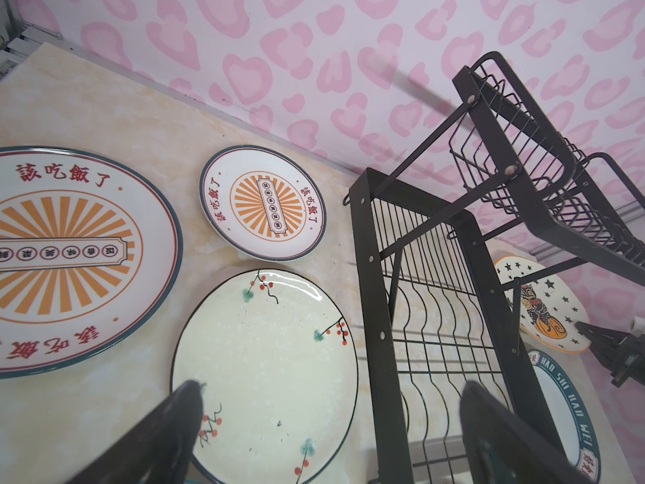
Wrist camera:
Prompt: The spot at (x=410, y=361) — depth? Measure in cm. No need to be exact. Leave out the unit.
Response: 39

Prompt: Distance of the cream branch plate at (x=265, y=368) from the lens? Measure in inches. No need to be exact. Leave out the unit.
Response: 11

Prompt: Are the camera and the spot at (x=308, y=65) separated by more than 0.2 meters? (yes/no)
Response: Yes.

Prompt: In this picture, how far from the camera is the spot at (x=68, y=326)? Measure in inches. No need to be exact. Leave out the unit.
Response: 9

